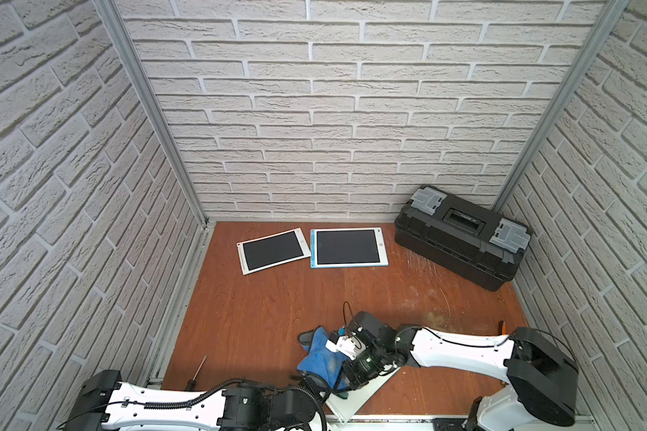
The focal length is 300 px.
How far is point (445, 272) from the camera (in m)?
1.075
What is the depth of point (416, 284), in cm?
105.1
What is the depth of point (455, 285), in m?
1.046
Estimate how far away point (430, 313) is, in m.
0.970
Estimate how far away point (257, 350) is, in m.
0.895
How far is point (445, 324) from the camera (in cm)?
94.6
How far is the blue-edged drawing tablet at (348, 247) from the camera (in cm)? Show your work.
Endpoints: (309, 248), (386, 246)
Actual span ≈ 29.2 cm
Apparent span = √((386 − 309)² + (248 − 246)²) = 77 px
Depth = focal length × actual span / apparent span = 300 × 29.2 / 77 = 113.8 cm
